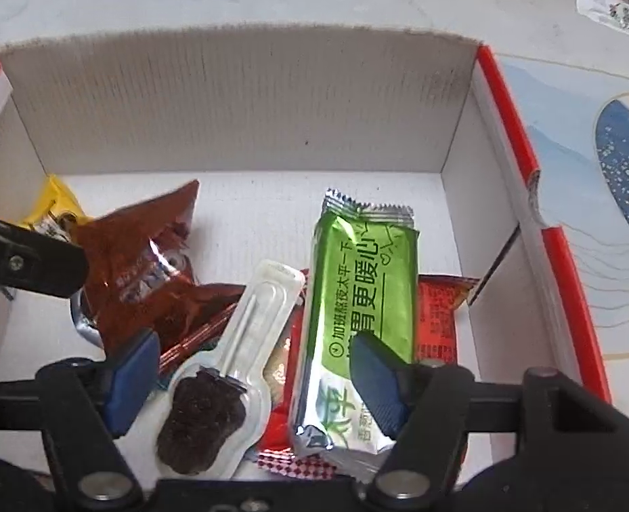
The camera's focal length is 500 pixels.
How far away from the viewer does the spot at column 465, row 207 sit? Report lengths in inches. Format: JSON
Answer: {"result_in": 11.3}
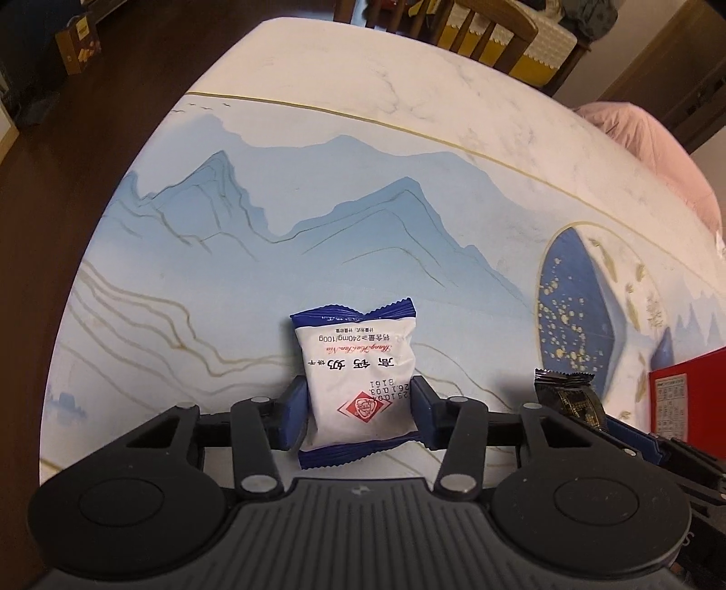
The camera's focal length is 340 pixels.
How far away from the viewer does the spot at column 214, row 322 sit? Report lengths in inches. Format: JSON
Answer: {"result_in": 6.9}
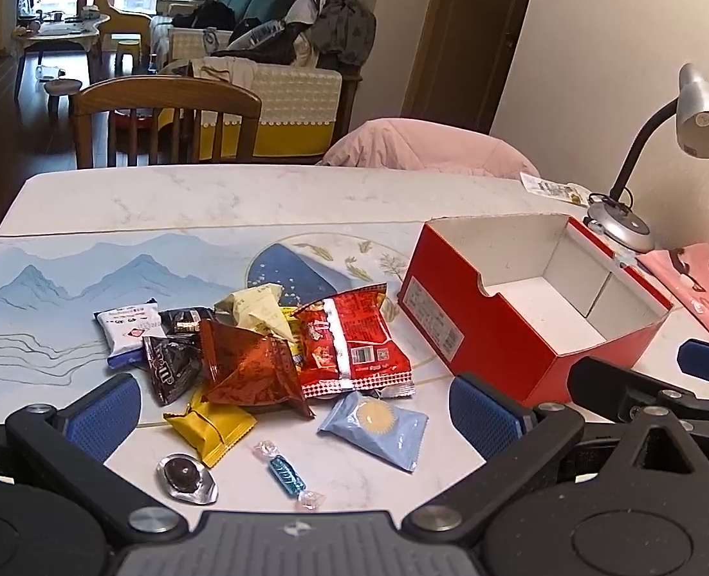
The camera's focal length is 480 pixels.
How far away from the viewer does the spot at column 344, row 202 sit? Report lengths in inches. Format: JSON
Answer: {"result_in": 29.0}
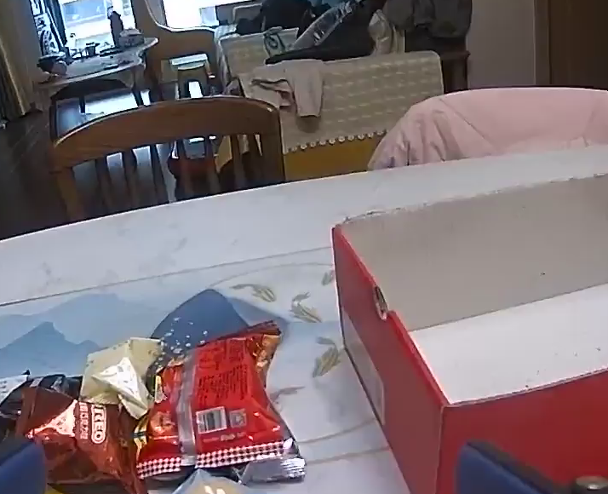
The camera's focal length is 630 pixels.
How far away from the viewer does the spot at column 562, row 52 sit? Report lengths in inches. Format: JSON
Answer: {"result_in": 93.9}
